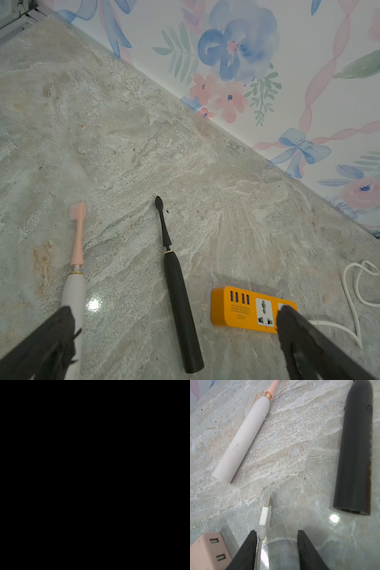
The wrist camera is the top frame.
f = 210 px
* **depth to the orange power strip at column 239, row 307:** 309 mm
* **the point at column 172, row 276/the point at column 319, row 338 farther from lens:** the point at column 172, row 276
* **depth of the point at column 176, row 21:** 418 mm
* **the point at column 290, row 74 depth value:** 464 mm
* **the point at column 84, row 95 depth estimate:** 361 mm
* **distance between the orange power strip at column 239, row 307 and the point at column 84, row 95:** 406 mm
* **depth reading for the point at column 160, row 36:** 439 mm
